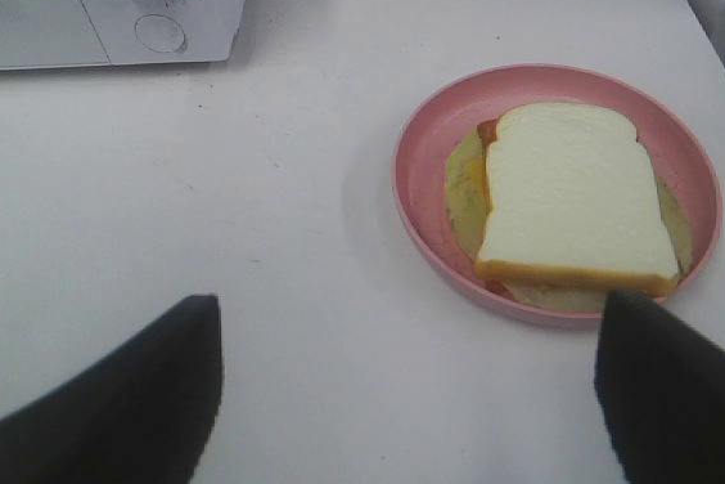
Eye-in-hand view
**Question:** Which one is the hand closer to, the sandwich seen at x=575, y=197 or the round pink plate seen at x=423, y=165?
**Answer:** The sandwich.

